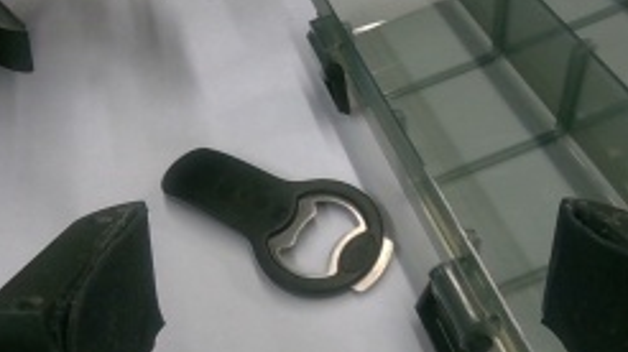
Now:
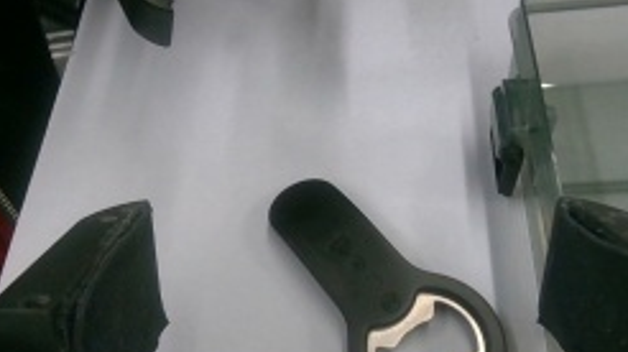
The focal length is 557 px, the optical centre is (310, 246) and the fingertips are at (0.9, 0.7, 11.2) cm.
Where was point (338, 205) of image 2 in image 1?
[218, 160]
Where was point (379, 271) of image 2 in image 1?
[263, 193]
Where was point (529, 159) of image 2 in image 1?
[350, 74]
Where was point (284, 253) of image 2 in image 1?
[183, 210]
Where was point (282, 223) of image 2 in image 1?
[175, 188]
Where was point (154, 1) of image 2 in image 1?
[8, 26]
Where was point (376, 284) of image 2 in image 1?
[263, 203]
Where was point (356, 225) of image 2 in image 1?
[236, 169]
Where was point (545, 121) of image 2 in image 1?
[345, 32]
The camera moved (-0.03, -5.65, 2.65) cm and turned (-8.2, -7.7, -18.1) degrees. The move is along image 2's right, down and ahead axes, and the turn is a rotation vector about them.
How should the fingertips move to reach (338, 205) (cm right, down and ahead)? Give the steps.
Same point in image 1: (218, 160)
Lens distortion: small
Corrected for the turn = (218, 160) rotated by (8.2, 7.7, 18.1) degrees = (335, 65)
Parallax in y = 65 - 205 = -140 px
Pixels from centre = 65 - 246 = -181 px
Depth = (focal length * move down - pixels from centre * move ahead) / parallax = (557 * (-5.65) - (-181) * 2.65) / (-140) = (-3147.05 - (-479.65)) / (-140) = -2667.4 / (-140) = 19.1 cm
Right of the camera = (x - centre x) * depth / focal length = (338 - 310) * 19.1 / 557 = 1.0 cm
Down from the camera = (y - centre y) * depth / focal length = (205 - 246) * 19.1 / 557 = -1.4 cm
From the fingertips = (right, down, depth) - fingertips = (1.0, -1.4, 19.1) - (0.9, 0.7, 11.2) = (0.1, -2.1, 7.9) cm
Between the fingers? no
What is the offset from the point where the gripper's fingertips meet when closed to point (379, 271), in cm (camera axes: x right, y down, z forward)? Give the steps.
Same point in image 1: (263, 193)
Lens distortion: small
Corrected for the turn = (263, 193) rotated by (8.2, 7.7, 18.1) degrees = (369, 112)
Parallax in y = 112 - 271 = -159 px
Pixels from centre = 112 - 246 = -134 px
Depth = (focal length * move down - pixels from centre * move ahead) / parallax = (557 * (-5.65) - (-134) * 2.65) / (-159) = (-3147.05 - (-355.1)) / (-159) = -2791.95 / (-159) = 17.6 cm
Right of the camera = (x - centre x) * depth / focal length = (379 - 310) * 17.6 / 557 = 2.2 cm
Down from the camera = (y - centre y) * depth / focal length = (271 - 246) * 17.6 / 557 = 0.8 cm
From the fingertips = (right, down, depth) - fingertips = (2.2, 0.8, 17.6) - (0.9, 0.7, 11.2) = (1.3, 0.1, 6.4) cm
Between the fingers? no
